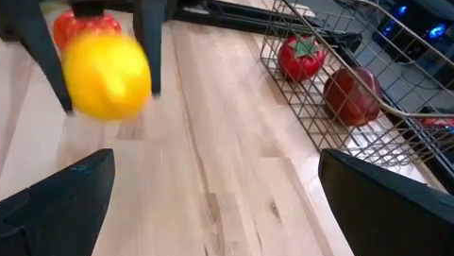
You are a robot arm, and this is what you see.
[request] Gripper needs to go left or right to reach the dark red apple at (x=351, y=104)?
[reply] right
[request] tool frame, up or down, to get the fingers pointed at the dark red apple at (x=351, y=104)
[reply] down
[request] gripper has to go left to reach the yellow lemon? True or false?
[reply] true
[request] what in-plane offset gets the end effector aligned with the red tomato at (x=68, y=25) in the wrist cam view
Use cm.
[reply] left 16.2 centimeters; up 2.5 centimeters
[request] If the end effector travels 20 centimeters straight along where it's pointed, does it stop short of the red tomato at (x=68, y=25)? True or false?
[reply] true
